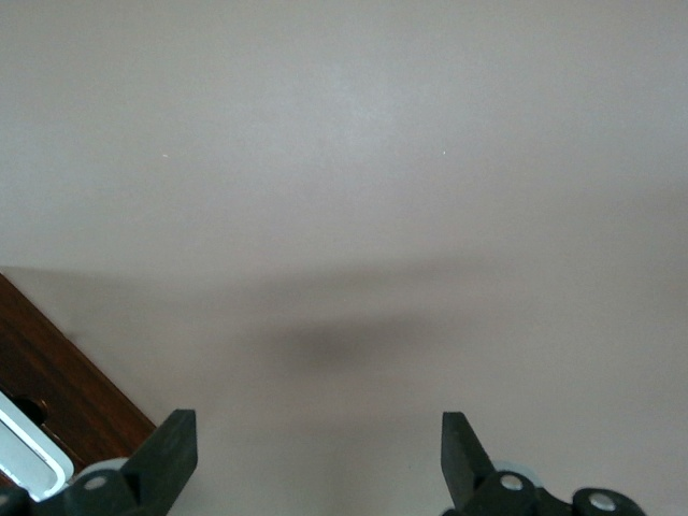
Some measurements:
Q: Is the gap between the camera and the point at (116, 277) smaller than 100 cm?
A: yes
Q: Looking at this photo, what's the depth of the point at (586, 189)?
A: 50.9 cm
Q: Could you tell me how far apart the point at (124, 295) and the point at (232, 370) really are?
A: 17.2 cm
Q: depth of the point at (124, 295)
A: 54.0 cm
